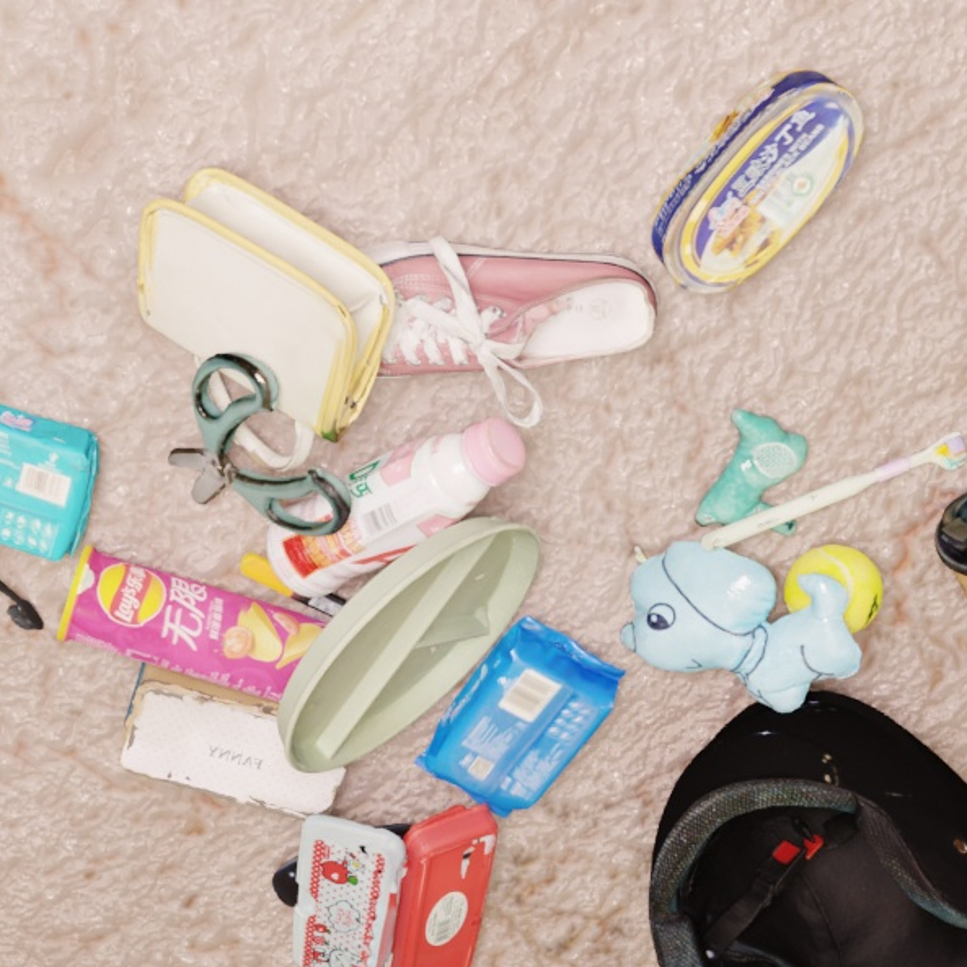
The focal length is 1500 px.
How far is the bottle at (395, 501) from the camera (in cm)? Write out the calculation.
Edges: (275, 576), (518, 428)
Real size across the line of sight ≈ 18.9 cm
Size in pixels = √((518 − 275)² + (576 − 428)²) = 285 px
Distance = focal length × real size / size in pixels = 1500 × 18.9 / 285 = 99.5 cm
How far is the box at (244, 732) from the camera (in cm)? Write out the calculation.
Edges: (125, 715), (344, 778)
Real size across the line of sight ≈ 17.1 cm
Size in pixels = √((344 − 125)² + (778 − 715)²) = 228 px
Distance = focal length × real size / size in pixels = 1500 × 17.1 / 228 = 112.5 cm
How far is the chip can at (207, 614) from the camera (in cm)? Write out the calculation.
Edges: (68, 589), (298, 661)
Real size across the line of sight ≈ 17.4 cm
Size in pixels = √((298 − 68)² + (661 − 589)²) = 241 px
Distance = focal length × real size / size in pixels = 1500 × 17.4 / 241 = 108.3 cm
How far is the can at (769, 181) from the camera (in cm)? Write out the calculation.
Edges: (834, 80), (678, 284)
Real size across the line of sight ≈ 15.9 cm
Size in pixels = √((834 − 678)² + (284 − 80)²) = 257 px
Distance = focal length × real size / size in pixels = 1500 × 15.9 / 257 = 92.8 cm
